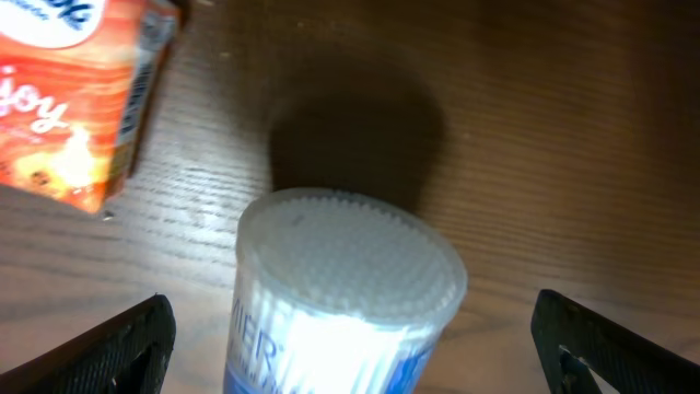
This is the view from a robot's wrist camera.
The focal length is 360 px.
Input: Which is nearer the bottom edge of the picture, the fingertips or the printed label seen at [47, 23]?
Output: the fingertips
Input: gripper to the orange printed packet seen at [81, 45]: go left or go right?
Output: left
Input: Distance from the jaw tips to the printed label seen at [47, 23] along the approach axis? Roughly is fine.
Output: 4 centimeters
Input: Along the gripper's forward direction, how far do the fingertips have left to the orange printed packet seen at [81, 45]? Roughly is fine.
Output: 4 centimeters
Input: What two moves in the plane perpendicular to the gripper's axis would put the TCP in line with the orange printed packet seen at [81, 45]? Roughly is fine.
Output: left 8 centimeters and up 7 centimeters
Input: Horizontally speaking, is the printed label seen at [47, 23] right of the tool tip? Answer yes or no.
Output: no
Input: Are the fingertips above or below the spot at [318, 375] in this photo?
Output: above
